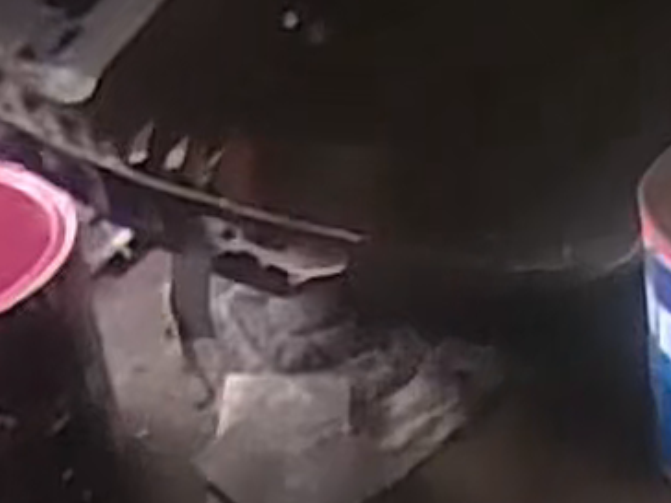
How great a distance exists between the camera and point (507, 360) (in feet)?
3.230

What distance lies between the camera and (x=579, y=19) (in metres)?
1.259

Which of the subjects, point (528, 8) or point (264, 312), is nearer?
point (264, 312)

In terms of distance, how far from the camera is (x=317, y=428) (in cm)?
95.1

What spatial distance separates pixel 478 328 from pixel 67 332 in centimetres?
27.8

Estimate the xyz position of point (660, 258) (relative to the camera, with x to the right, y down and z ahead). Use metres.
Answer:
(0.181, 0.004, 0.802)

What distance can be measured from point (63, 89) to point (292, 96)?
0.219 m

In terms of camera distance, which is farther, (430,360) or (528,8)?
(528,8)

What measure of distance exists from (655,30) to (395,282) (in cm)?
44.5

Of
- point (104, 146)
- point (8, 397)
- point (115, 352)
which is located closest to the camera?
point (8, 397)

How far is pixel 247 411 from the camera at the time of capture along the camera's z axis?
967 millimetres

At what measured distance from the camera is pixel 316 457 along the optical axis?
0.935 metres

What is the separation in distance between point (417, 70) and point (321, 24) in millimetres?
142

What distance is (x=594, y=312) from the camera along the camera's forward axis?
3.201 ft

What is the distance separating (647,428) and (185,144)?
0.423m

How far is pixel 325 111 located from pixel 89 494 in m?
0.412

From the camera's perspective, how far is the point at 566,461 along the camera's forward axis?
936 mm

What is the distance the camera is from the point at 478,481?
927 mm

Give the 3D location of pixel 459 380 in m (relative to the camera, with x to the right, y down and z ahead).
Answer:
(0.083, 0.086, 0.977)

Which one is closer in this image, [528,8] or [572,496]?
[572,496]

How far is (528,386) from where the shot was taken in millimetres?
976

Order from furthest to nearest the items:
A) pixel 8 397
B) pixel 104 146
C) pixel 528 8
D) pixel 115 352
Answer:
pixel 528 8 → pixel 115 352 → pixel 104 146 → pixel 8 397

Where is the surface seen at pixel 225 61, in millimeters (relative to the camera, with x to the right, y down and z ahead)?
(-82, -143, 1114)
